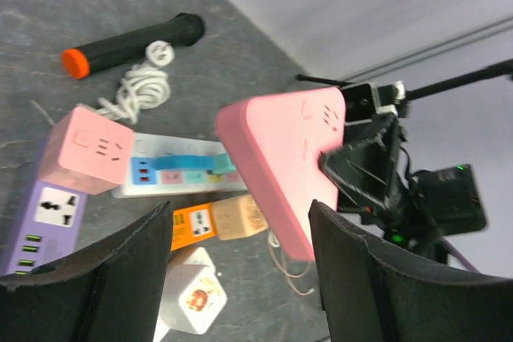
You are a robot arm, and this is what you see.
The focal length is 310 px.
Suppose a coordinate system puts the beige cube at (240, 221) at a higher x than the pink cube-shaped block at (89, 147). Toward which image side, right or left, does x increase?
Right.
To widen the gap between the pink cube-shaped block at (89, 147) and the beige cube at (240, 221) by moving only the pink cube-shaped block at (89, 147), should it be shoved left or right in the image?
Left.
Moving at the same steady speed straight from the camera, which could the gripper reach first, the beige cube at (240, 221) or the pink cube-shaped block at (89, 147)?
The pink cube-shaped block.
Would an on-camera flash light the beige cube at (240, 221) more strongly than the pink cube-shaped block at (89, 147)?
No.
